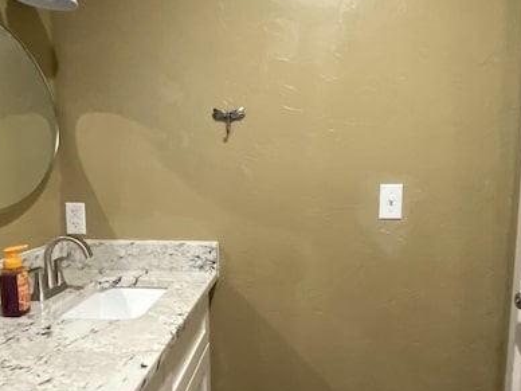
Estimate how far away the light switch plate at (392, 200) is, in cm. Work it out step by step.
Endpoints: (391, 183), (390, 221)
True span ≈ 12.5 cm
Apparent span = √((391 - 390)² + (221 - 183)²) = 38 px
Focal length ≈ 470 px
Depth = focal length × true span / apparent span = 470 × 12.5 / 38 = 154.6 cm
